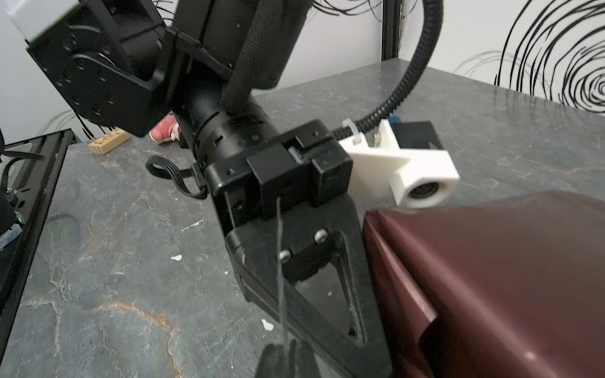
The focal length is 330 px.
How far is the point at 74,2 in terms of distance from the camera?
17.0cm

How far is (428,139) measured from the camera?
20.9cm

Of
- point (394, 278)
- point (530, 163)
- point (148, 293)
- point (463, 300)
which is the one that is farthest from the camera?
point (530, 163)

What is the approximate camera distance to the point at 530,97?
535 millimetres

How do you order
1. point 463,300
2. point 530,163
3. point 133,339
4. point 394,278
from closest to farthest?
point 463,300 < point 394,278 < point 133,339 < point 530,163

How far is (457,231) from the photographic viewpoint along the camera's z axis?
14.9 cm

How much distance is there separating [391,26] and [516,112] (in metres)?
0.412

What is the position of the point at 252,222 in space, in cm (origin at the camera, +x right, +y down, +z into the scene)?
(-2.5, 1.5, 16.4)

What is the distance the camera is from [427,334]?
13.8 centimetres

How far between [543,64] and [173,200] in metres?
0.612

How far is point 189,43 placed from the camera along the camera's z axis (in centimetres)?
18.8

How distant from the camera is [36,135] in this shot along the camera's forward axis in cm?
58.8

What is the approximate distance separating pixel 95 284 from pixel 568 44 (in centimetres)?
70.1

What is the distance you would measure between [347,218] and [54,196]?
1.419 ft

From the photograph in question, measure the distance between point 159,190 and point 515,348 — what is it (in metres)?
0.394

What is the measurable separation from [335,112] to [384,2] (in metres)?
0.389

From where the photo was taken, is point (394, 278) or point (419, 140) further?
point (419, 140)

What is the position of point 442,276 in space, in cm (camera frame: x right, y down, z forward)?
(5.3, 3.1, 13.1)

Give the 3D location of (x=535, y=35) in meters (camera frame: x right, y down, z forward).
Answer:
(0.385, -0.239, 0.559)

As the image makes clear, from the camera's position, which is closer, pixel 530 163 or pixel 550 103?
pixel 530 163

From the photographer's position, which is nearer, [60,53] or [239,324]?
[60,53]

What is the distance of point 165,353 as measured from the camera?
0.240 m

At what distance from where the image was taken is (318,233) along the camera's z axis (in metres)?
0.166
